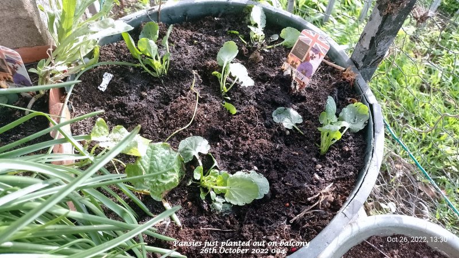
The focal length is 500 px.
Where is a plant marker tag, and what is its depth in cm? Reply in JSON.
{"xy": [306, 57], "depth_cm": 75.1}
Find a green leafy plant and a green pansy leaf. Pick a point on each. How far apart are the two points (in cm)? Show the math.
Green leafy plant: at (222, 179), depth ≈ 67.2 cm
Green pansy leaf: at (160, 168), depth ≈ 66.8 cm
Gap across the image ≈ 8.5 cm
Depth gap = 67.2 - 66.8 = 0.4 cm
Straight-line distance = sqrt(gap across the image^2 + depth gap^2) = sqrt(8.5^2 + 0.4^2) = 8.5 cm
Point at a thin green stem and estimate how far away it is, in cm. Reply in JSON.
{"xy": [195, 109], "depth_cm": 75.9}
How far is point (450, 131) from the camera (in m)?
0.978
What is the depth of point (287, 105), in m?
0.772
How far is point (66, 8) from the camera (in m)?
0.713
